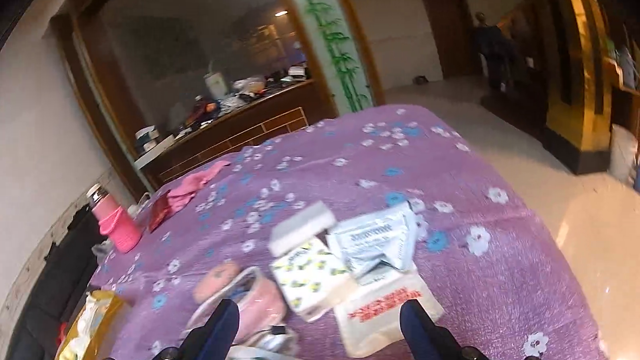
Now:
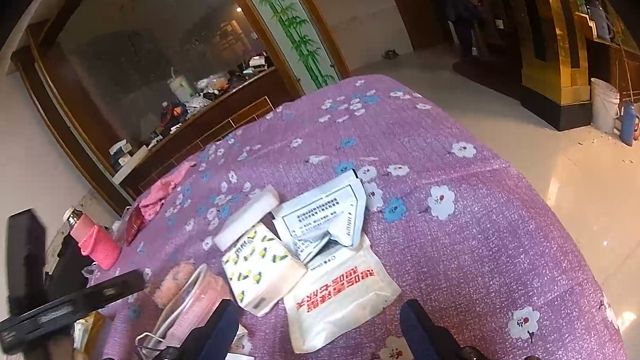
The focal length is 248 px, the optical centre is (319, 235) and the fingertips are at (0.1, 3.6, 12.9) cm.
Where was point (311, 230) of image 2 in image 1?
[363, 250]
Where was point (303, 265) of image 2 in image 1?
[355, 280]
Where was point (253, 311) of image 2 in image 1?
[305, 317]
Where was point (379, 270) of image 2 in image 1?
[425, 293]
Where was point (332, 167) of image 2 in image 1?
[383, 194]
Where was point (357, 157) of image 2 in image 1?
[405, 188]
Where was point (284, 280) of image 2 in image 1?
[338, 292]
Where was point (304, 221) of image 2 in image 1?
[357, 241]
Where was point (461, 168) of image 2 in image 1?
[496, 213]
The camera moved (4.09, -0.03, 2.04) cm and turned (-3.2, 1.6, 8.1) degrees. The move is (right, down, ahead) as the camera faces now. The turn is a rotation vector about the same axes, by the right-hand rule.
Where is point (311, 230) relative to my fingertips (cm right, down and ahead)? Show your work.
Same point in image 1: (363, 250)
Lens distortion: small
With the camera's turn undone = (363, 250) rotated by (3.2, -1.6, -8.1) degrees = (357, 230)
Disparity in x = 357 - 311 = 46 px
Pixels from centre = 357 - 319 = 38 px
Depth = (focal length × move right - pixels from centre × move ahead) / disparity = (248 × 4.09 - 38 × 2.04) / 46 = (1014.32 - 77.52) / 46 = 936.8 / 46 = 20.4 cm
Right of the camera = (x - centre x) × depth / focal length = (311 - 319) × 20.4 / 248 = -0.7 cm
Down from the camera = (y - centre y) × depth / focal length = (230 - 235) × 20.4 / 248 = -0.4 cm
Offset = (right, down, depth) - fingertips = (-0.7, -0.4, 20.4) - (0.1, 3.6, 12.9) = (-0.8, -4.0, 7.5) cm
Between the fingers? no
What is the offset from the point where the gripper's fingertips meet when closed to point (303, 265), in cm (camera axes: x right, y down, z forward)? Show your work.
Same point in image 1: (355, 280)
Lens distortion: small
With the camera's turn undone = (355, 280) rotated by (3.2, -1.6, -8.1) degrees = (353, 261)
Disparity in x = 353 - 303 = 50 px
Pixels from centre = 353 - 319 = 34 px
Depth = (focal length × move right - pixels from centre × move ahead) / disparity = (248 × 4.09 - 34 × 2.04) / 50 = (1014.32 - 69.36) / 50 = 944.96 / 50 = 18.9 cm
Right of the camera = (x - centre x) × depth / focal length = (303 - 319) × 18.9 / 248 = -1.2 cm
Down from the camera = (y - centre y) × depth / focal length = (265 - 235) × 18.9 / 248 = 2.3 cm
Offset = (right, down, depth) - fingertips = (-1.2, 2.3, 18.9) - (0.1, 3.6, 12.9) = (-1.3, -1.3, 6.0) cm
Between the fingers? no
